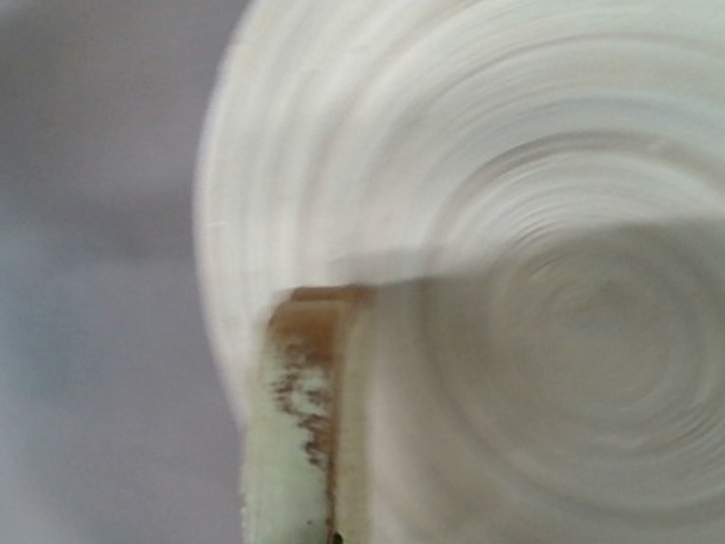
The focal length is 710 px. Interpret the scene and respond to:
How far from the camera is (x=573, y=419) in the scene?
0.231 m

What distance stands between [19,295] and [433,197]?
374 millimetres

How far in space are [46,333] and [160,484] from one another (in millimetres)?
135

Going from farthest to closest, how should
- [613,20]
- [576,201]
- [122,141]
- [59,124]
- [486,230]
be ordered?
[59,124]
[122,141]
[486,230]
[576,201]
[613,20]

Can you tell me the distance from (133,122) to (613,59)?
244mm

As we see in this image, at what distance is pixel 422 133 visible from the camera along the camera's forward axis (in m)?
0.229

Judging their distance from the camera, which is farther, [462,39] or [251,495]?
[462,39]

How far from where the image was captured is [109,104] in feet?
1.181

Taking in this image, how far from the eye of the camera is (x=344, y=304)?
16.1 centimetres

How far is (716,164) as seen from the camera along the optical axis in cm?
18.2

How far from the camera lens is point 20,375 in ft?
1.753

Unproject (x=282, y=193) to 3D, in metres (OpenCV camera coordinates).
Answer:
(-0.030, -0.029, 0.262)

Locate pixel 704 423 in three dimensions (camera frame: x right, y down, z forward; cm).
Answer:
(10.1, 4.5, 20.7)

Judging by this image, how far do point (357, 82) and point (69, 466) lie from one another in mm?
435

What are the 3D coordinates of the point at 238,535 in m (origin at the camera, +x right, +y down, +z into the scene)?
(-0.075, 0.160, 0.416)

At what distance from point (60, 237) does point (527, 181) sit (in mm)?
320

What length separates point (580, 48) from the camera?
0.638 feet

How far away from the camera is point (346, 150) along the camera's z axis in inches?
9.62

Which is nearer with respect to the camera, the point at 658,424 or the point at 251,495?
the point at 251,495

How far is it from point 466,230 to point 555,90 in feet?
0.172

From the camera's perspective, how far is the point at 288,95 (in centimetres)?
24.4

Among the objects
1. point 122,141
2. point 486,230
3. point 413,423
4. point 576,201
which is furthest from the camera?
point 122,141
